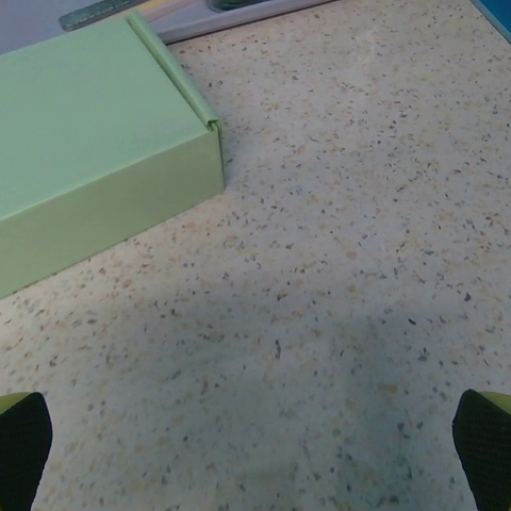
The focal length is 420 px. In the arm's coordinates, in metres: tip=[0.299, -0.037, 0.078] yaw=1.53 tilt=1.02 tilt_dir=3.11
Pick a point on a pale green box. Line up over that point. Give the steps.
Pale green box: pixel (49, 149)
Spot straight below the gripper: (255, 454)
Offset right in the image ≈ -0.084 m
Offset up in the image ≈ 0.110 m
Image right, in the arm's axes = (cos(yaw), sin(yaw)) = (cos(1.53), sin(1.53)) = (0.041, 0.999)
Image up, in the arm's axes = (-sin(yaw), cos(yaw)) = (-0.999, 0.041)
Move = offset right × image right + offset up × image up = -0.084 × (0.041, 0.999) + 0.110 × (-0.999, 0.041) = (-0.113, -0.079) m
New position = tip + move = (0.299, -0.037) + (-0.113, -0.079) = (0.186, -0.116) m
Length of the move = √((-0.113)² + (-0.079)²) = 0.138 m
Lined up before the move (within 0.02 m)? 0.138 ≥ 0.02, so no
